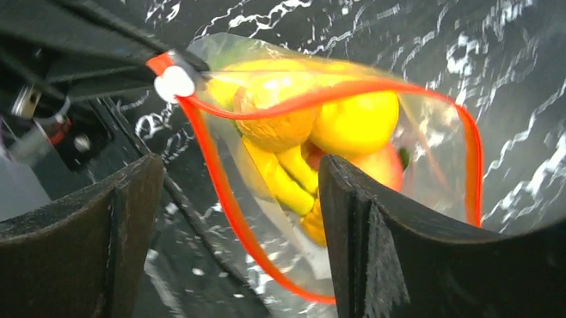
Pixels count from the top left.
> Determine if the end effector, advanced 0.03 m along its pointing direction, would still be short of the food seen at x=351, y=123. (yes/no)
yes
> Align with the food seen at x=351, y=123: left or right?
right
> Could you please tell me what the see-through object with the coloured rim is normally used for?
Holding or carrying items.
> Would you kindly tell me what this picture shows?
Black gripper parts surround a see-through container with an orange rim, which holds yellow and orange items that look like fruit or toy food, above a dark, marbled surface.
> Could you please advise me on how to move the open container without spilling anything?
Keep it upright and level.
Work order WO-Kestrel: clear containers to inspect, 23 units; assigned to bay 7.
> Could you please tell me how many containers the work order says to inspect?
The work order says to inspect 23 units.
